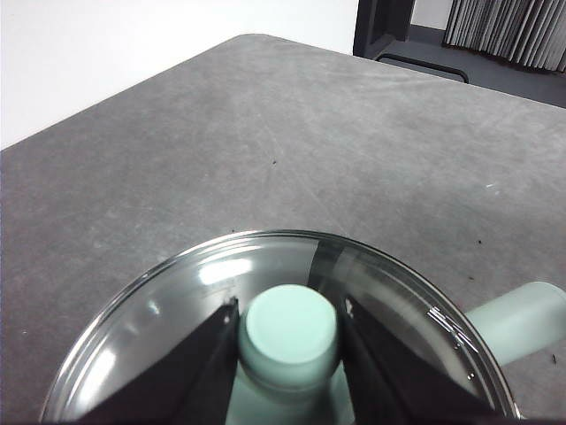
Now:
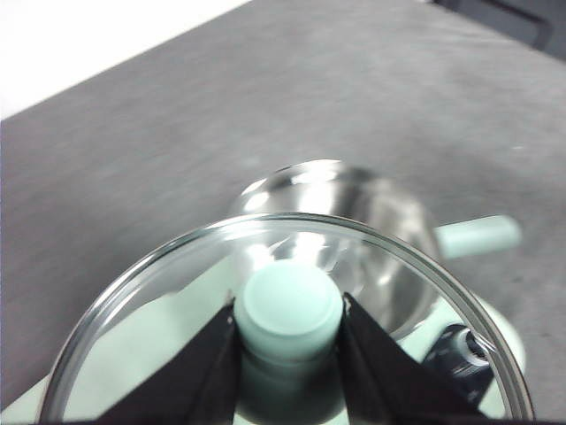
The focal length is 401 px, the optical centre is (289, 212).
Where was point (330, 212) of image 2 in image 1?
hidden
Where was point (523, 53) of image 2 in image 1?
[463, 88]
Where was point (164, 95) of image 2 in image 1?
[44, 188]
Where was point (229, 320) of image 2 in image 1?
on the gripper
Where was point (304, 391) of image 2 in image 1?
moved
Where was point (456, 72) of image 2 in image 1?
[399, 115]
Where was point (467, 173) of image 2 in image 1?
[443, 225]
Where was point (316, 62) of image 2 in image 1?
[239, 126]
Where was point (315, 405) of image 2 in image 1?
moved
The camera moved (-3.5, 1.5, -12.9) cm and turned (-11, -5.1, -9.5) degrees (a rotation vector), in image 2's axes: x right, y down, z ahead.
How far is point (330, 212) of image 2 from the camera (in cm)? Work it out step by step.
Match in image 1: hidden, so can't triangulate
Depth by eye ~ 34.9 cm
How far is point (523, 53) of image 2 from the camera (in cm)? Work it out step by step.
Match in image 1: (463, 88)
Lens distortion: small
Without the rotation = (463, 88) rotated by (11, 5.1, 9.5) degrees = (551, 28)
Shift in x = 551 - 523 = 28 px
Pixels from centre = 551 - 289 = 262 px
Depth = (focal length * move right - pixels from centre * move ahead) / shift = (401 * (-3.5) - 262 * (-12.9)) / 28 = (-1403.5 - (-3379.8)) / 28 = 1976.3 / 28 = 70.6 cm
